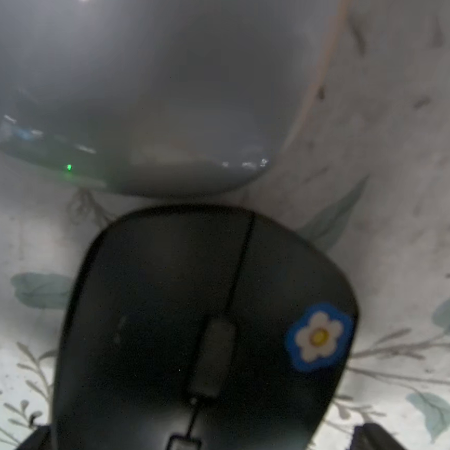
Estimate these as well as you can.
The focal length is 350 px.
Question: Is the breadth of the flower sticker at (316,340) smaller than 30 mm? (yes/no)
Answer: Yes

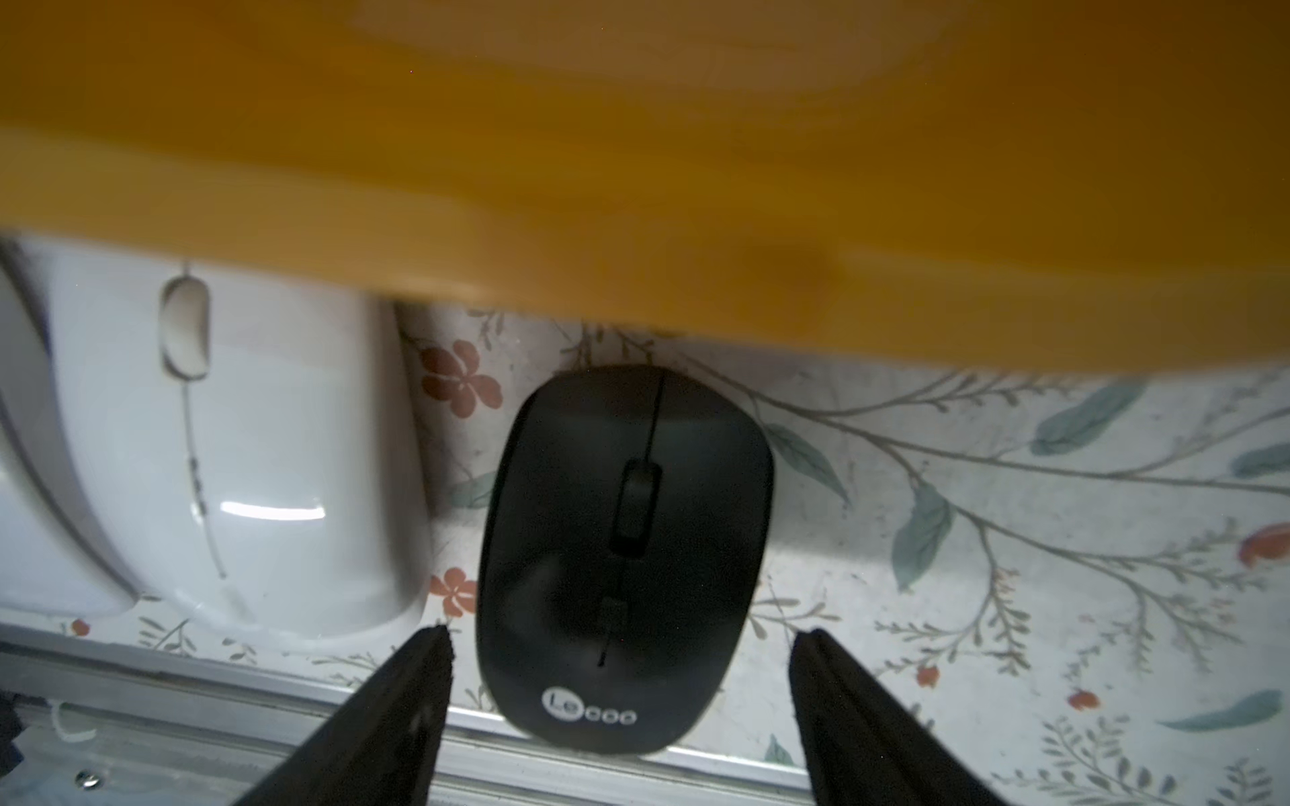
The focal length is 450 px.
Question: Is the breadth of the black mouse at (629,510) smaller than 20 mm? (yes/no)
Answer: No

